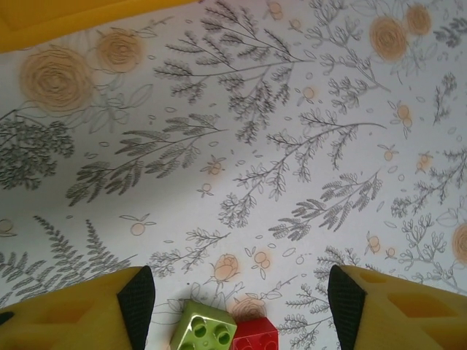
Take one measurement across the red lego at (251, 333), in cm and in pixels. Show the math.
Real size ≈ 2.8 cm
Edge pixels: (236, 333), (278, 333)
Size in the image = 278 - 236 = 42 px
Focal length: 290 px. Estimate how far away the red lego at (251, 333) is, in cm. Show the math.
Depth = focal length * real size / size in the image = 290 * 2.8 / 42 = 19.3 cm
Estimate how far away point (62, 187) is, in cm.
17.2
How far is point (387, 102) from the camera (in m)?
0.243
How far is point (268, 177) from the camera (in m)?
0.209
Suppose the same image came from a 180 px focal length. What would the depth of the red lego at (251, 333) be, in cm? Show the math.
Depth = focal length * real size / size in the image = 180 * 2.8 / 42 = 12.0 cm
